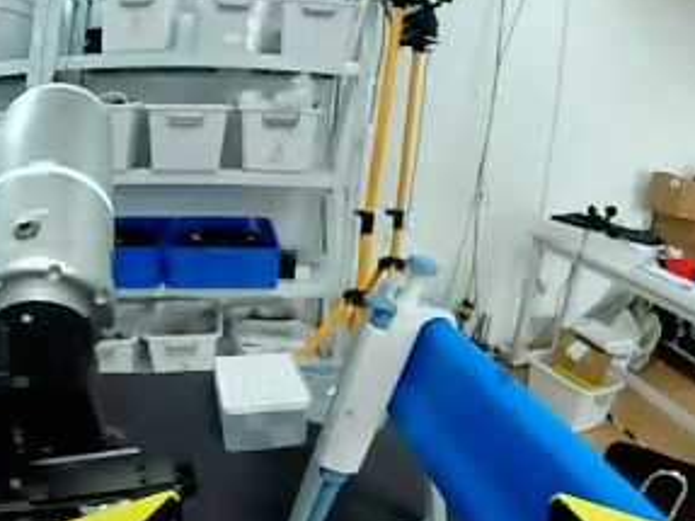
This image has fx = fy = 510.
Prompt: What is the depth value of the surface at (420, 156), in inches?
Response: Around 97.9in

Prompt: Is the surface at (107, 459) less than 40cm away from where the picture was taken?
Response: Yes

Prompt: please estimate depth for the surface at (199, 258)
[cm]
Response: Around 174.9cm

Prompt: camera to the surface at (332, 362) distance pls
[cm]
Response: Around 74.7cm

